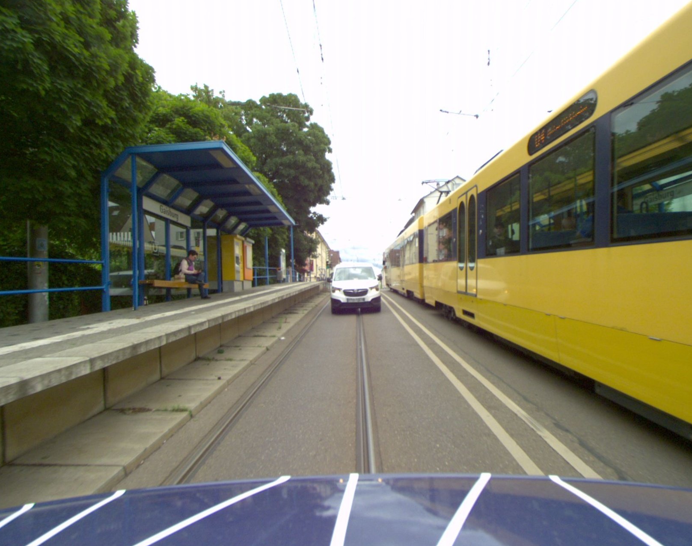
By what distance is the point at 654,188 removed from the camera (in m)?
5.94

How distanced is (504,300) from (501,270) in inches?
19.0

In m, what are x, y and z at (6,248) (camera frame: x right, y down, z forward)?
(-7.16, -0.52, 8.43)

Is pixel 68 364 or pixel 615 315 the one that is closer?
pixel 615 315

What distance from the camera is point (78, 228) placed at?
23.9 ft

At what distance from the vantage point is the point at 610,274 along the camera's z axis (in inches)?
130

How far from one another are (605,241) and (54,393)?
448 centimetres

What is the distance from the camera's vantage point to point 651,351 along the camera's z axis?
281 cm

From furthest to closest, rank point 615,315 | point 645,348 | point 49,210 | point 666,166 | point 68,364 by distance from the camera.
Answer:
point 49,210 > point 666,166 > point 68,364 > point 615,315 > point 645,348

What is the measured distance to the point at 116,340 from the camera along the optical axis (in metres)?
4.83

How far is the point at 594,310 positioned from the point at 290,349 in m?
6.18

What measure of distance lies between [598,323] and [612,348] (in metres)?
0.28

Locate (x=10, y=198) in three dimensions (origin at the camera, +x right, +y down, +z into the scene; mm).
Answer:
(-5113, -1141, 6109)

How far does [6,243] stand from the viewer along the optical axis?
8.38 m

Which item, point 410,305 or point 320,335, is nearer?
point 320,335

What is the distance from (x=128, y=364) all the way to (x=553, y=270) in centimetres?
443

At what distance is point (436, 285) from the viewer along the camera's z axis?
1074 cm

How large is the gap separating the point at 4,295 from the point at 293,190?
2096 cm

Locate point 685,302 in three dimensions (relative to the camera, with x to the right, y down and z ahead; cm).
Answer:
(228, 20, 256)

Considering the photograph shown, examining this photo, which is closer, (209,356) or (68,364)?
(68,364)

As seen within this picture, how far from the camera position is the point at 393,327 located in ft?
36.3

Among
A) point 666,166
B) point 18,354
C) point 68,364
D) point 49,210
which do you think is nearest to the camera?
point 68,364

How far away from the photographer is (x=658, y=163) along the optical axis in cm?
529
